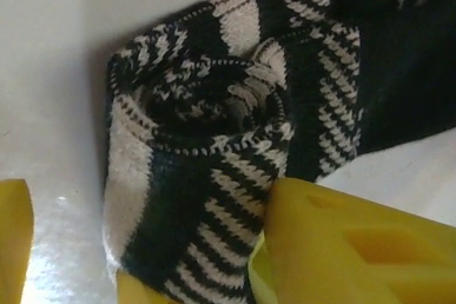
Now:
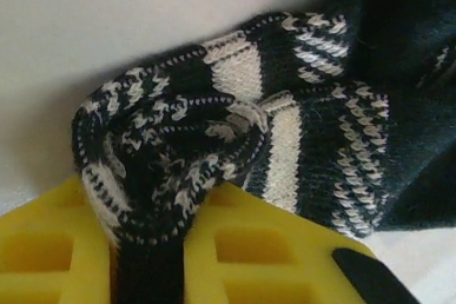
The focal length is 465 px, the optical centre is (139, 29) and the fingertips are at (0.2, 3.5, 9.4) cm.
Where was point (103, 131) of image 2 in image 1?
[134, 76]
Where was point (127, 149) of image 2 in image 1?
[157, 98]
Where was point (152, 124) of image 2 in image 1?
[181, 80]
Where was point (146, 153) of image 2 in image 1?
[179, 105]
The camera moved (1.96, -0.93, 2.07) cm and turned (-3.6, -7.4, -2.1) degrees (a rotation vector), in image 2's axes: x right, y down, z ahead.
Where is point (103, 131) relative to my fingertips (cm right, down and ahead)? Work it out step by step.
Same point in image 1: (134, 76)
Lens distortion: small
Without the rotation = (134, 76) rotated by (3.6, 7.4, 2.1) degrees = (193, 48)
Shift in x = 193 − 103 = 90 px
Pixels from centre = 193 − 139 = 54 px
Depth = (focal length × move right − pixels from centre × move ahead) ÷ shift = (465 × 1.96 − 54 × 2.07) ÷ 90 = (911.4 − 111.78) ÷ 90 = 799.62 ÷ 90 = 8.9 cm
Right of the camera = (x − centre x) × depth ÷ focal length = (103 − 139) × 8.9 ÷ 465 = -0.7 cm
Down from the camera = (y − centre y) × depth ÷ focal length = (131 − 29) × 8.9 ÷ 465 = 2.0 cm
Offset = (right, down, depth) − fingertips = (-0.7, 2.0, 8.9) − (0.2, 3.5, 9.4) = (-0.9, -1.5, -0.5) cm
If I closed now, would that point be between the fingertips? maybe
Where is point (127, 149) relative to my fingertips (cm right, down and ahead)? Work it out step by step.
Same point in image 1: (157, 98)
Lens distortion: small
Without the rotation = (157, 98) rotated by (3.6, 7.4, 2.1) degrees = (215, 71)
Shift in x = 215 − 127 = 88 px
Pixels from centre = 215 − 139 = 76 px
Depth = (focal length × move right − pixels from centre × move ahead) ÷ shift = (465 × 1.96 − 76 × 2.07) ÷ 88 = (911.4 − 157.32) ÷ 88 = 754.08 ÷ 88 = 8.6 cm
Right of the camera = (x − centre x) × depth ÷ focal length = (127 − 139) × 8.6 ÷ 465 = -0.2 cm
Down from the camera = (y − centre y) × depth ÷ focal length = (149 − 29) × 8.6 ÷ 465 = 2.2 cm
Offset = (right, down, depth) − fingertips = (-0.2, 2.2, 8.6) − (0.2, 3.5, 9.4) = (-0.4, -1.3, -0.8) cm
If I closed now, would that point be between the fingertips? maybe
